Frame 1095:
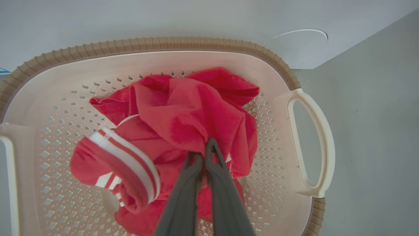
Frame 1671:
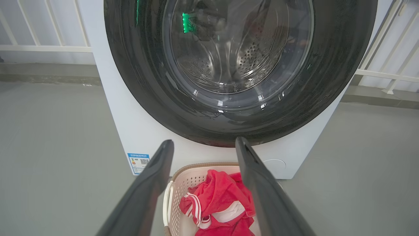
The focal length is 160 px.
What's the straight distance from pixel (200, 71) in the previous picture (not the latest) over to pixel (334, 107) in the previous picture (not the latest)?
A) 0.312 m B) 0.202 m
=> A)
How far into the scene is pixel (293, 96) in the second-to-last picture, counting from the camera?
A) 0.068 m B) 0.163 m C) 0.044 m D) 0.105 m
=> B)
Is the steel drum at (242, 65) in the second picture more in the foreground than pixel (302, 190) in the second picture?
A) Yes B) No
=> A)
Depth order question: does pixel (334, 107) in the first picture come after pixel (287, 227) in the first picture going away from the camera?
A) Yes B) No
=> A)
